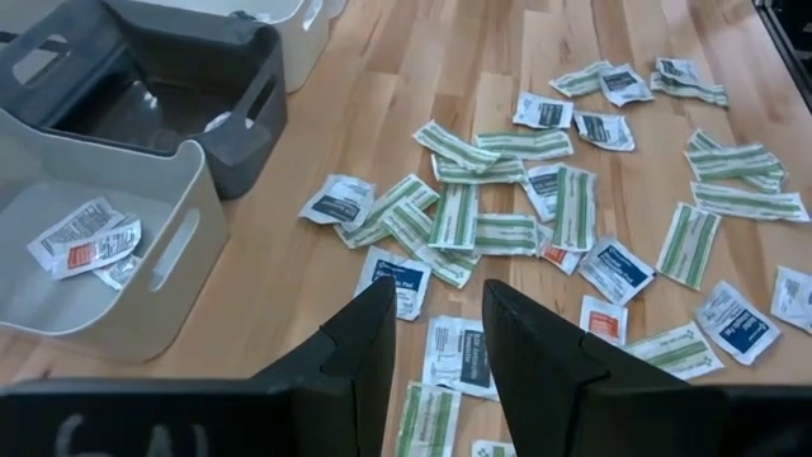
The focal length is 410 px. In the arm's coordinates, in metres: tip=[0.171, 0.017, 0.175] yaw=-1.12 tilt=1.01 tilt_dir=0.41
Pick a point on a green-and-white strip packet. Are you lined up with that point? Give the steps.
Green-and-white strip packet: at (426, 430)
Where the gripper would land if it went straight down: (411, 439)
Error right in the image ≈ 0.009 m
Error up in the image ≈ 0.005 m
Image right, in the arm's axes = (cos(yaw), sin(yaw)) = (cos(-1.12), sin(-1.12)) = (0.436, -0.900)
Image up, in the arm's axes = (-sin(yaw), cos(yaw)) = (0.900, 0.436)
Move = error right · image right + error up · image up = 0.009 · (0.436, -0.900) + 0.005 · (0.900, 0.436) = (0.008, -0.006) m
Goal = tip + move = (0.171, 0.017) + (0.008, -0.006) = (0.179, 0.011) m
Length of the move = √(0.008² + (-0.006)²) = 0.010 m
Lined up (within 0.02 m)? 0.010 < 0.02, so yes
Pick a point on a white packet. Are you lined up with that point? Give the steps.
White packet: at (740, 329)
Where the gripper would land if it went straight down: (411, 439)
Error right in the image ≈ 0.242 m
Error up in the image ≈ 0.073 m
Image right, in the arm's axes = (cos(yaw), sin(yaw)) = (cos(-1.12), sin(-1.12)) = (0.436, -0.900)
Image up, in the arm's axes = (-sin(yaw), cos(yaw)) = (0.900, 0.436)
Move = error right · image right + error up · image up = 0.242 · (0.436, -0.900) + 0.073 · (0.900, 0.436) = (0.171, -0.186) m
Goal = tip + move = (0.171, 0.017) + (0.171, -0.186) = (0.342, -0.169) m
Length of the move = √(0.171² + (-0.186)²) = 0.253 m
Lined up (within 0.02 m)? 0.253 ≥ 0.02, so no
